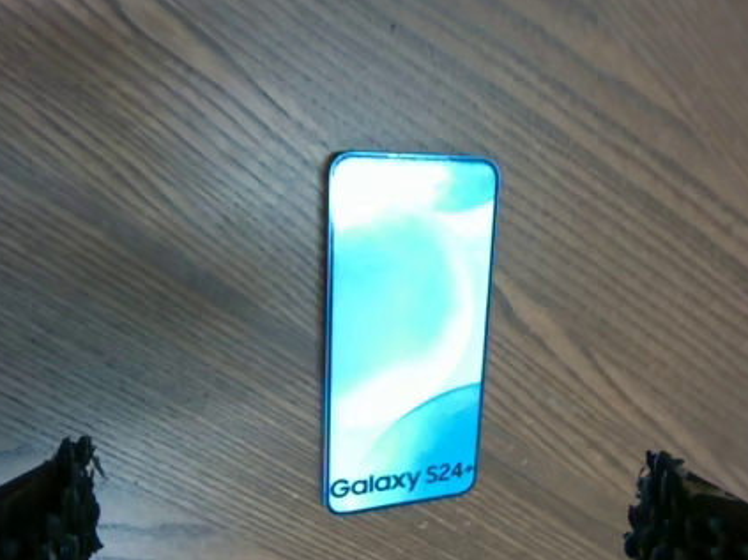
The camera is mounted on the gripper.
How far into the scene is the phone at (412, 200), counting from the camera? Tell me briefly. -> Roughly 237 mm.
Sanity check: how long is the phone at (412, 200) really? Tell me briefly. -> Probably 156 mm.
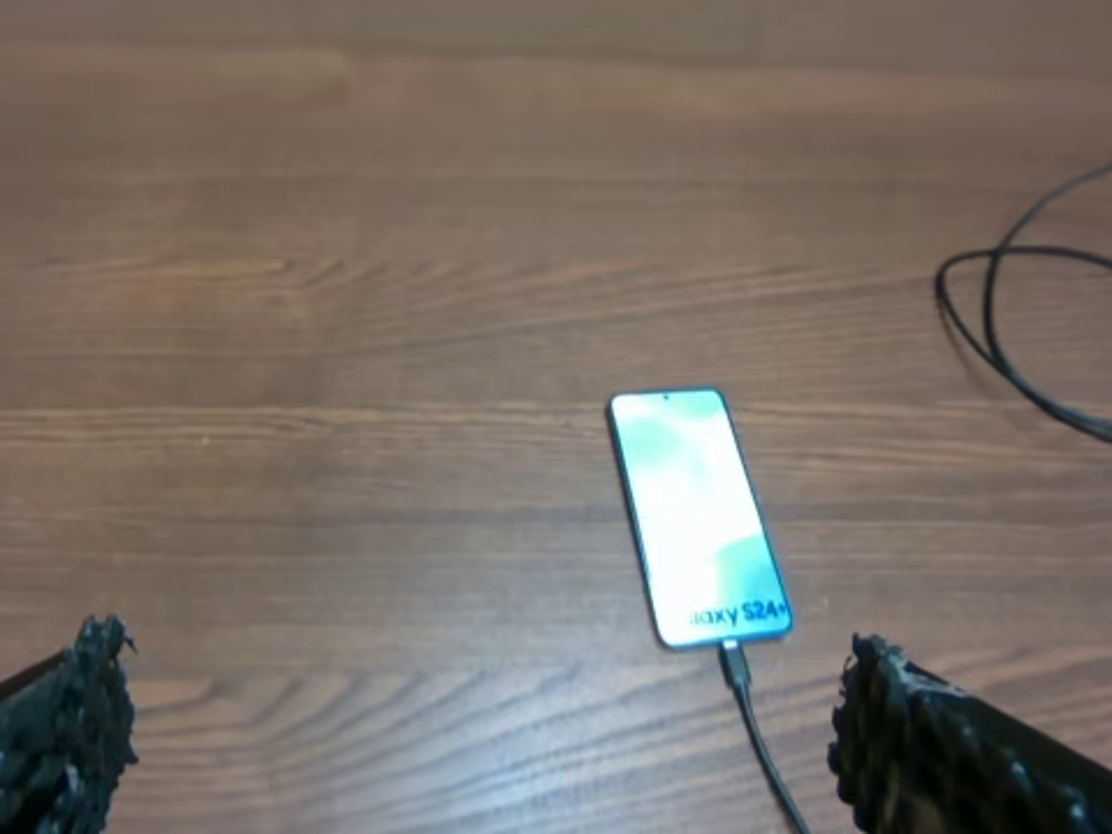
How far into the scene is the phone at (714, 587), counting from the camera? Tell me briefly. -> Roughly 414 mm.
